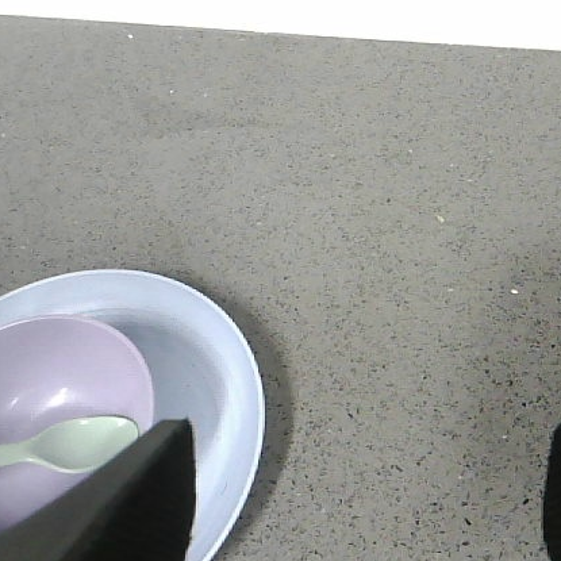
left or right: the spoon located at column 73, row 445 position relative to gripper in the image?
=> left
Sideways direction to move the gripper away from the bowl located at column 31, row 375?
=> right
